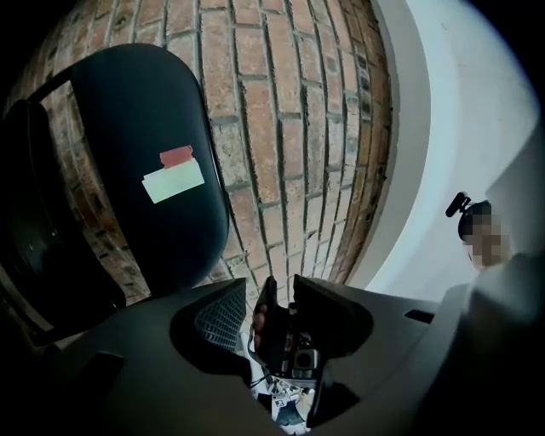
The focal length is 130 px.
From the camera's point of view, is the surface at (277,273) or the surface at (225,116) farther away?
surface at (277,273)
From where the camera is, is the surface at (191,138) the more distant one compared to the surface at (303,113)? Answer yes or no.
No
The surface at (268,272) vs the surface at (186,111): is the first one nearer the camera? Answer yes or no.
No
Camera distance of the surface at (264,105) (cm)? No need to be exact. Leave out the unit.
18
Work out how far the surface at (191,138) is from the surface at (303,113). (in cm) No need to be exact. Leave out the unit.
20
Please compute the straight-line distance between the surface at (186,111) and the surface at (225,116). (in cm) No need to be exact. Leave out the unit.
6
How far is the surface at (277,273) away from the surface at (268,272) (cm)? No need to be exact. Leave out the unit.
4
